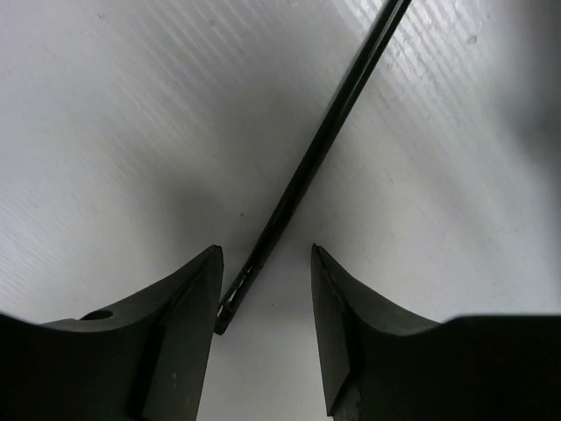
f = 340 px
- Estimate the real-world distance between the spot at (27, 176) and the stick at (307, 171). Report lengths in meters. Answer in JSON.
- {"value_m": 0.117}
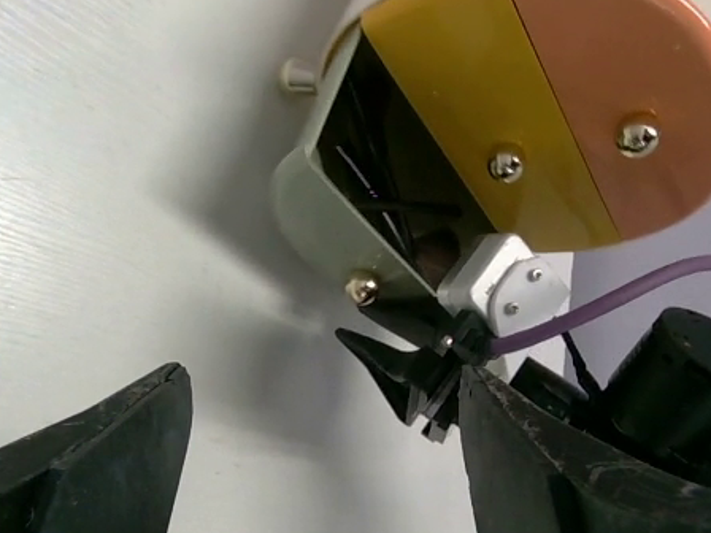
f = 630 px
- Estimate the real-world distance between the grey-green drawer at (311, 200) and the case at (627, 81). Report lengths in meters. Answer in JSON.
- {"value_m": 0.168}
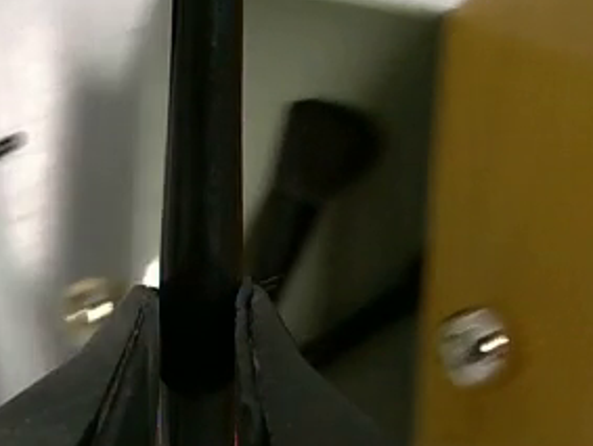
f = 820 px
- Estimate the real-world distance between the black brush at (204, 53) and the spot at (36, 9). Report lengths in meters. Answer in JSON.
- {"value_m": 0.213}
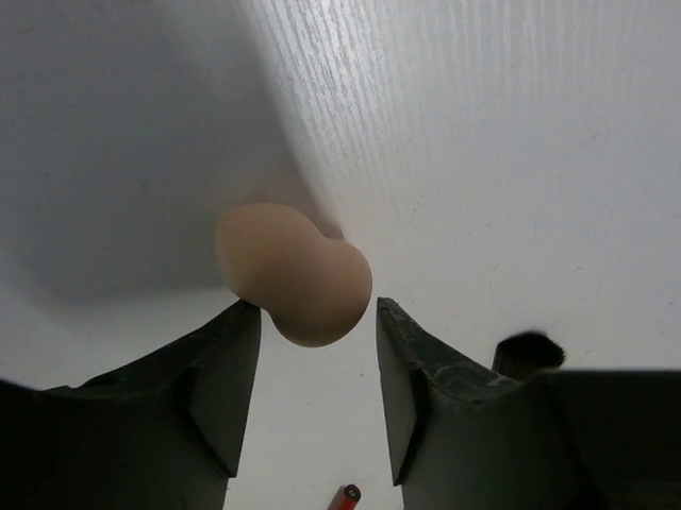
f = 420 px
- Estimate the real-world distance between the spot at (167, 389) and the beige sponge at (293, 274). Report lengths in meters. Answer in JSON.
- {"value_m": 0.059}
